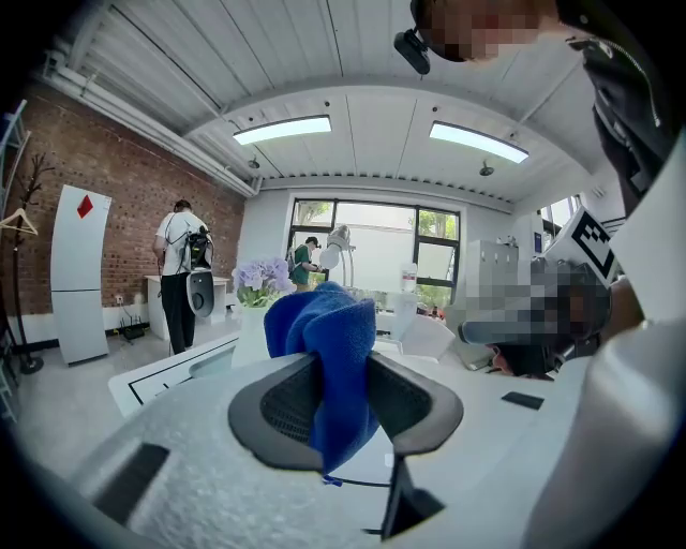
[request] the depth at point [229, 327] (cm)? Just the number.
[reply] 225
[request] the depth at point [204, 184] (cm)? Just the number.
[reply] 211
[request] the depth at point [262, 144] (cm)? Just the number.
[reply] 200
